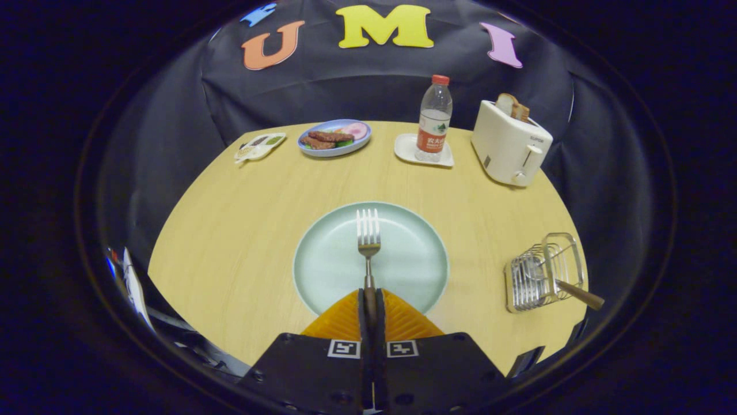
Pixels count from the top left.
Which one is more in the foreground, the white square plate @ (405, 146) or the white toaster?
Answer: The white toaster.
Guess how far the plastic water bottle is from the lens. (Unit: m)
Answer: ~0.284 meters.
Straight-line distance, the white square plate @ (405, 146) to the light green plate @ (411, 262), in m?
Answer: ~0.342 meters.
